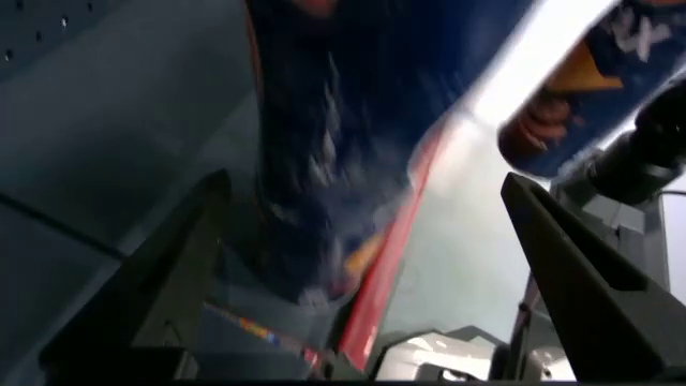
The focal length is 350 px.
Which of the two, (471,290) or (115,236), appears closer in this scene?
(115,236)

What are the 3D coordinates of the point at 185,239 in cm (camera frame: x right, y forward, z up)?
(-4.1, 9.3, -1.0)

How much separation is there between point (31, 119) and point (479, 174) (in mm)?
1674

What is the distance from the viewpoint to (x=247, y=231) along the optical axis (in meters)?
0.235

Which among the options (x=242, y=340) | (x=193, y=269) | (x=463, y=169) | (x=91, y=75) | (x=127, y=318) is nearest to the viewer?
(x=127, y=318)

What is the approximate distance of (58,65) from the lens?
276 mm

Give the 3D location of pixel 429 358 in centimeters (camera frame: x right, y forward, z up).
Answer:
(22.5, 92.4, -41.3)

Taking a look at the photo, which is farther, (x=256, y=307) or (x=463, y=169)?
(x=463, y=169)

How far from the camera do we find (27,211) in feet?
0.712

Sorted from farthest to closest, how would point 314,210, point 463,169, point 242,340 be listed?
1. point 463,169
2. point 242,340
3. point 314,210

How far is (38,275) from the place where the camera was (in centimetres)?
20.1

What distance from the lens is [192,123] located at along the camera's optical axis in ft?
0.888

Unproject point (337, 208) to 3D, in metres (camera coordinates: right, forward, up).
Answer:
(-0.002, 0.128, -0.003)

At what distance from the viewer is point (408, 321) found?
1.240 meters

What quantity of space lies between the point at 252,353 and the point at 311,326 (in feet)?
0.118

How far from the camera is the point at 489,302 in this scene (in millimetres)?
1346

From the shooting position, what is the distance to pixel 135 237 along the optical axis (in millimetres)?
221

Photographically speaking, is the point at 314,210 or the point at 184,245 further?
the point at 314,210

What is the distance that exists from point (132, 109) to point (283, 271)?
0.189 meters

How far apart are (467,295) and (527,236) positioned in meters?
1.341

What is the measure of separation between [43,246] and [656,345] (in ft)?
0.905

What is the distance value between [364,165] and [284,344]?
0.139 meters

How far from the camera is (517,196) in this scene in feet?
0.395
